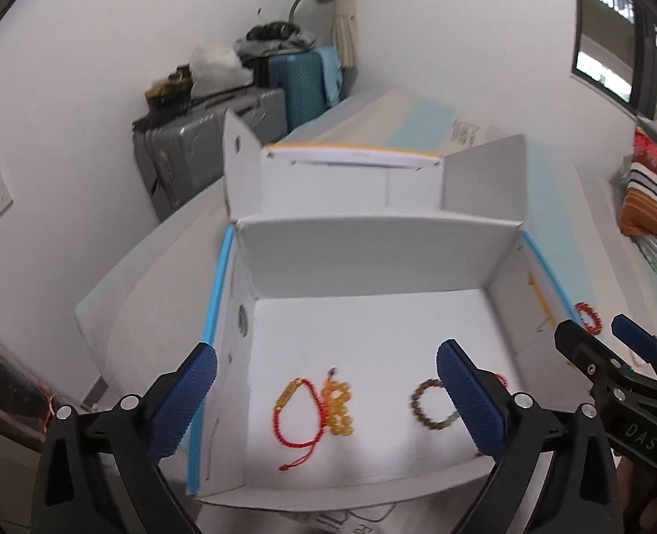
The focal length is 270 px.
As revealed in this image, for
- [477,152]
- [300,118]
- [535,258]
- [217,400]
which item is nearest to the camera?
[217,400]

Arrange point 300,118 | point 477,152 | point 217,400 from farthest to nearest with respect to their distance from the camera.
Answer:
point 300,118
point 477,152
point 217,400

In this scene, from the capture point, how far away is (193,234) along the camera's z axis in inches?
15.43

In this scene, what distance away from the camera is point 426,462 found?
20.5 centimetres

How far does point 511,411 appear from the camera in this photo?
61mm

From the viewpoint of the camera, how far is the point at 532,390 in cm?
23.7

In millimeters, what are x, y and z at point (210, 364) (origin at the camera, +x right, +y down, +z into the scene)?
(-49, 41, 102)

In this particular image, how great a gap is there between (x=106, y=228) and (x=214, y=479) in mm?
805

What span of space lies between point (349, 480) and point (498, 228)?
0.313 metres

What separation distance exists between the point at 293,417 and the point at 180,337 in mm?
163

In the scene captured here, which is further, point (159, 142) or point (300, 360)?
point (159, 142)

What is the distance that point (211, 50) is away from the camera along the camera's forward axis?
1.741 ft

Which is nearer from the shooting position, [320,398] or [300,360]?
[320,398]

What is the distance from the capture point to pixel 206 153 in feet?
1.920

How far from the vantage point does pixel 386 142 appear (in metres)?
0.733

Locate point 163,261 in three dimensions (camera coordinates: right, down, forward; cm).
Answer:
(-24.7, -0.9, 35.8)

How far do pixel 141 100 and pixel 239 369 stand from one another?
0.811m

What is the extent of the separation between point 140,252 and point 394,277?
0.450 m

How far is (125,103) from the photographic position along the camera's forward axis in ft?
1.675

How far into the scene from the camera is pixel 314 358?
286 millimetres

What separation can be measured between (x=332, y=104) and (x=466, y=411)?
1159 mm

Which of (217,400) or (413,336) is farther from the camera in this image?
(413,336)

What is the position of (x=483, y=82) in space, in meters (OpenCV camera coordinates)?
(0.652, -0.779, 0.819)
